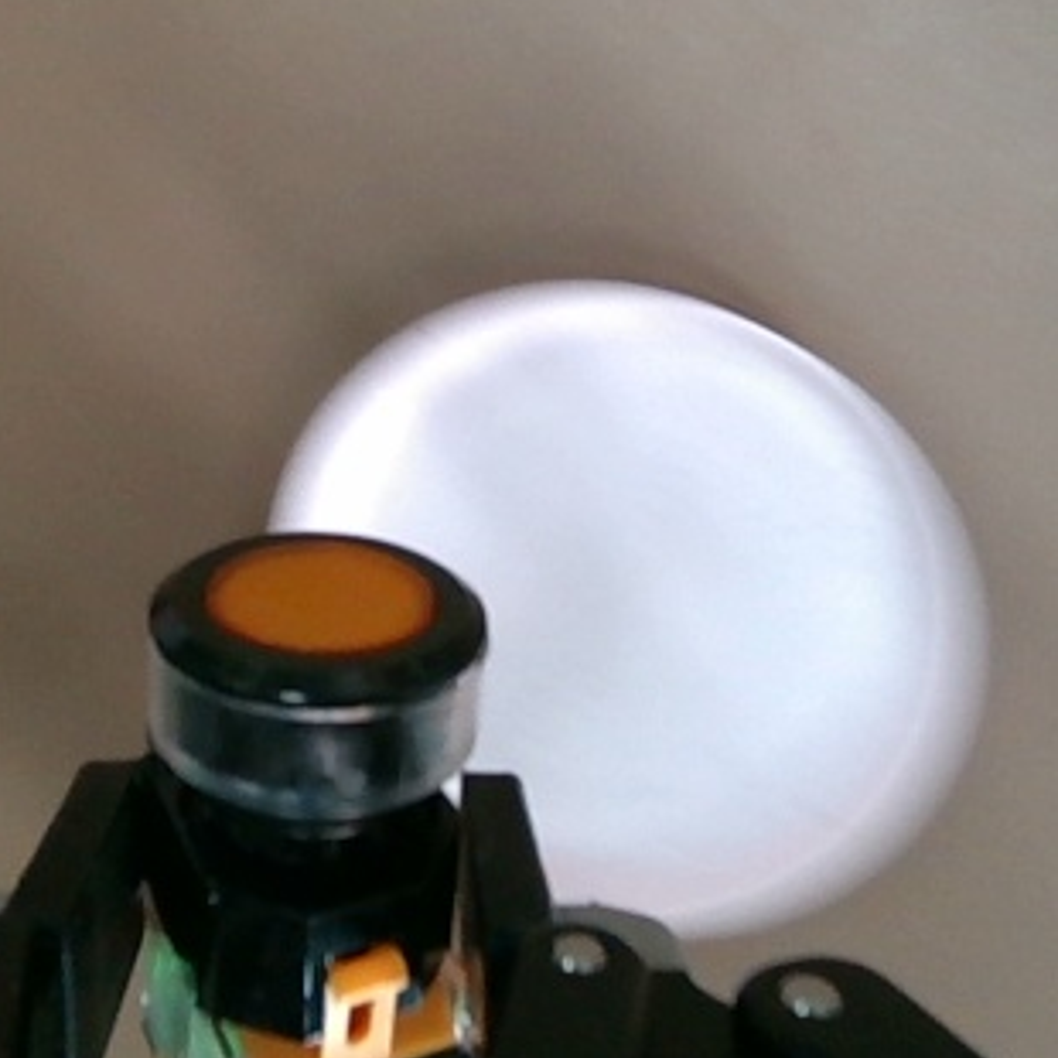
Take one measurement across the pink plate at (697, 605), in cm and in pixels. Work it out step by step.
Real size: about 19.8 cm
Edges: (455, 307), (886, 859)
Apparent size = sqrt((886 - 455)^2 + (859 - 307)^2) = 700 px
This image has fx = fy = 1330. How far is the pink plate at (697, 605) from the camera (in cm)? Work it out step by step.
Depth = focal length * real size / apparent size = 1330 * 19.8 / 700 = 37.6 cm
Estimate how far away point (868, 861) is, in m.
0.37
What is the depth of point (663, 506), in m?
0.37
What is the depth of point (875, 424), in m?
0.34
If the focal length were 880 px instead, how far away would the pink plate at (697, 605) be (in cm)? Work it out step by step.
Depth = focal length * real size / apparent size = 880 * 19.8 / 700 = 24.9 cm
